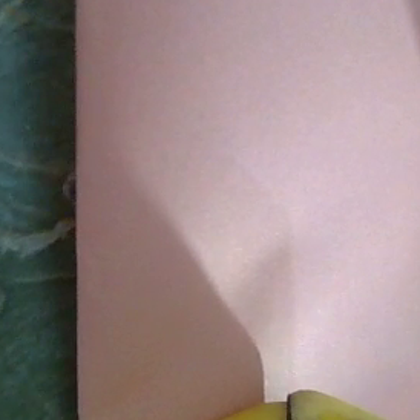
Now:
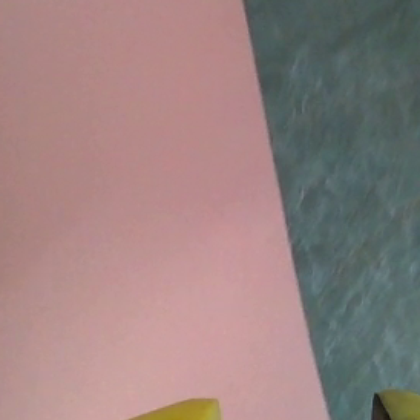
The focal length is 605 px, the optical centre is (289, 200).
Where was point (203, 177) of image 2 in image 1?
out of view
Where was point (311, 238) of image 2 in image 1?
out of view
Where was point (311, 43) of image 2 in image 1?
out of view
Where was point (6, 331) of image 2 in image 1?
[196, 287]
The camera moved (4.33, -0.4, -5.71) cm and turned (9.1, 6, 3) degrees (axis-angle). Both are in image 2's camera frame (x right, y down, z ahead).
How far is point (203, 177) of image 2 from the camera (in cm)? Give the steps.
Same point in image 1: out of view, so can't triangulate
Estimated depth ≈ 18.0 cm
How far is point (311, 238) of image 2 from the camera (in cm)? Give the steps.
Same point in image 1: out of view, so can't triangulate
Estimated depth ≈ 22.1 cm
